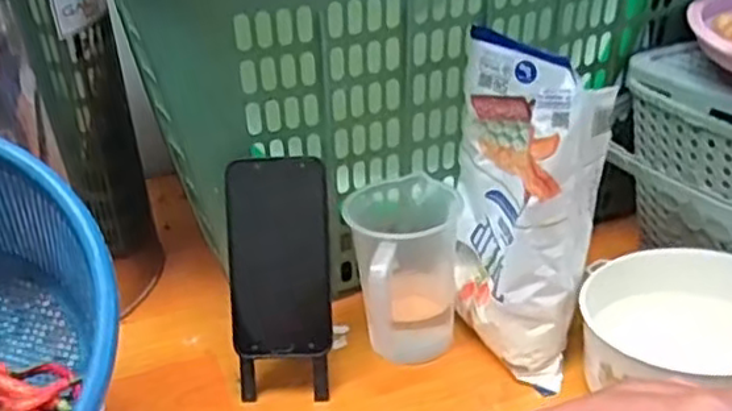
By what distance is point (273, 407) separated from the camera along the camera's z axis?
2.010ft

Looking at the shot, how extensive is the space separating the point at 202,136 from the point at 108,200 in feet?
0.594

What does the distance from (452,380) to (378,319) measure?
0.086 meters

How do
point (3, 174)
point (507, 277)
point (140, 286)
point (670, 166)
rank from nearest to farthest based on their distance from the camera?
point (3, 174) < point (507, 277) < point (670, 166) < point (140, 286)

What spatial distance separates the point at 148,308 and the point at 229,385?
0.535 ft

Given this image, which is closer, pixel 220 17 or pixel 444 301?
pixel 220 17

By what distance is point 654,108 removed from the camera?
64.4 cm

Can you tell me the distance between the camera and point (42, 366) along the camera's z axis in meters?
0.572

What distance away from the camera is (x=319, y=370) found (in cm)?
60.8

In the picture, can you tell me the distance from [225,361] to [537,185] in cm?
30.6

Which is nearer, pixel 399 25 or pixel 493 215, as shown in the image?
pixel 399 25

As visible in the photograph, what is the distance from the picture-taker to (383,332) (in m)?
0.592

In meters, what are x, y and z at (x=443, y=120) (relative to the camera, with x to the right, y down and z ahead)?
(0.065, -0.071, 0.651)

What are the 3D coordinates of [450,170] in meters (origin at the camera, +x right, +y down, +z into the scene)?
(0.075, -0.031, 0.682)

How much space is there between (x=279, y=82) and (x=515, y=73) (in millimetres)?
182

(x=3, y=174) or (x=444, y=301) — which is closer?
(x=3, y=174)

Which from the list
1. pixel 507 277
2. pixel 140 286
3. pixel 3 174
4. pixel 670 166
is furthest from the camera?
pixel 140 286

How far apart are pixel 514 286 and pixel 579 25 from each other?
23.5 centimetres

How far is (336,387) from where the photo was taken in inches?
24.84

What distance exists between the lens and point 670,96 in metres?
0.621

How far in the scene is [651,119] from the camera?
656 millimetres

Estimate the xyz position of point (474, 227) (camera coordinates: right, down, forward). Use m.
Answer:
(0.094, 0.019, 0.675)

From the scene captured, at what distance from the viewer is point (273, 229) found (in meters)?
0.597
